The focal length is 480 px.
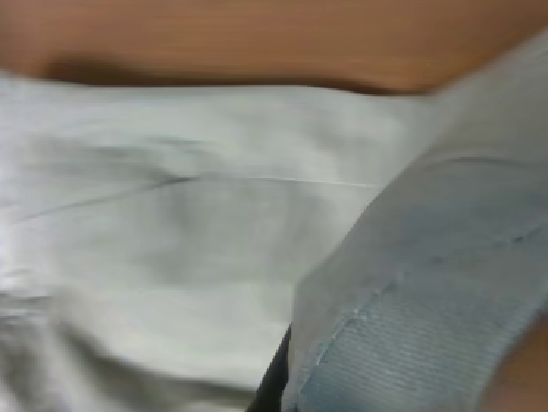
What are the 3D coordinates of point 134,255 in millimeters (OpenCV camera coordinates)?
(-94, 33, 345)

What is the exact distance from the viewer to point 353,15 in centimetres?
32.3

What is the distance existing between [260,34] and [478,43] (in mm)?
154

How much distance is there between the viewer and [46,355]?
355 mm

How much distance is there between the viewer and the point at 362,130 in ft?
0.997

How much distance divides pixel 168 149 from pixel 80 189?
0.073 meters

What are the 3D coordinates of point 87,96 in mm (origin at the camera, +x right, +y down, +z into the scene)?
(-137, -82, 371)

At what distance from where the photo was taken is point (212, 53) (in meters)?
0.360

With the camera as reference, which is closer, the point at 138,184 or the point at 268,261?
the point at 268,261

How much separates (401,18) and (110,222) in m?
0.248

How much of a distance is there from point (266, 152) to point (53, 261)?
17.5 cm

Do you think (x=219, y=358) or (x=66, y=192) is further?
(x=66, y=192)

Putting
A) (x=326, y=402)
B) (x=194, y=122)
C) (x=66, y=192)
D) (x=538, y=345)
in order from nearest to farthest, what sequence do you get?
(x=326, y=402), (x=538, y=345), (x=194, y=122), (x=66, y=192)

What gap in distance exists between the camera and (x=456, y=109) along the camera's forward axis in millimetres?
281

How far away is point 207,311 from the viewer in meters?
0.322

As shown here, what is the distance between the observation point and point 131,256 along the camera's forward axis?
0.346 meters

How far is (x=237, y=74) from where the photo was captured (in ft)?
1.146

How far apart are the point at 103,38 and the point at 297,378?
39.5cm

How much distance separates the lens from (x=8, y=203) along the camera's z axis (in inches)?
15.09

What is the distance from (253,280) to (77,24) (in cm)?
27.0

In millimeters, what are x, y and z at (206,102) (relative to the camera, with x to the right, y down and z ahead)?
(-46, -73, 341)

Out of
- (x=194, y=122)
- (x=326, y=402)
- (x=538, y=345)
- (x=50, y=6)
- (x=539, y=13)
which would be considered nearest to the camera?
(x=326, y=402)

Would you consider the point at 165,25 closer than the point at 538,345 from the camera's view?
No
